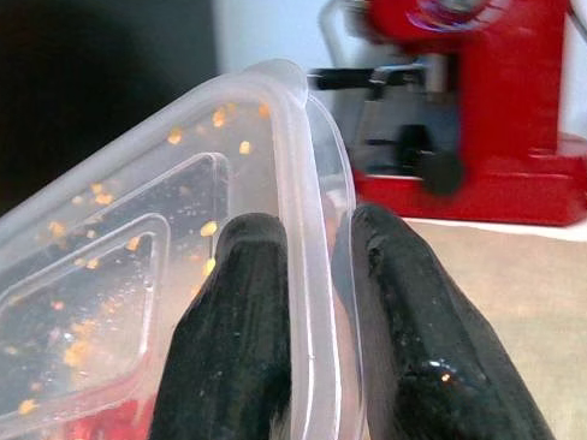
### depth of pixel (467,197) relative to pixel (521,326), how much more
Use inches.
~5.6 in

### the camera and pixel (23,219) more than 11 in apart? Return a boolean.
False

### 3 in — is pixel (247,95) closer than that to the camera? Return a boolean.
False

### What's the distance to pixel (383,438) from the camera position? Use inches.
~2.8 in

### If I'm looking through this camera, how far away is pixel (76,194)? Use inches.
~7.4 in

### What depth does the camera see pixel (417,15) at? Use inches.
~17.6 in

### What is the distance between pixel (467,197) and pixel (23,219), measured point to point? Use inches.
~15.3 in

